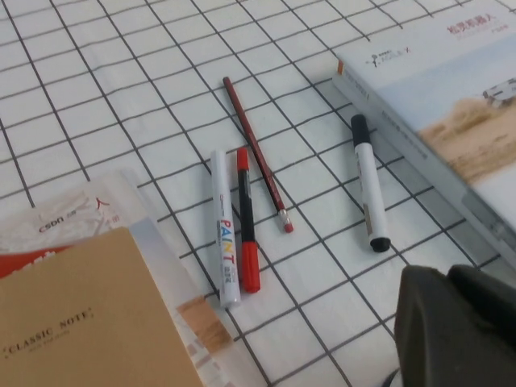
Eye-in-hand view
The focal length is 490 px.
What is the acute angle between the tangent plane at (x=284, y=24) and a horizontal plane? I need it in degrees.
Approximately 0 degrees
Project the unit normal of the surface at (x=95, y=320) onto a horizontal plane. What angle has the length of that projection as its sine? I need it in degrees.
Approximately 3 degrees
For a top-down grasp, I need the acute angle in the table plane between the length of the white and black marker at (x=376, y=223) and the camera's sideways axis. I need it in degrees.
Approximately 89 degrees
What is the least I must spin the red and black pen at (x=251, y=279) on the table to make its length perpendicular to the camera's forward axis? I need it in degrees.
Approximately 86 degrees
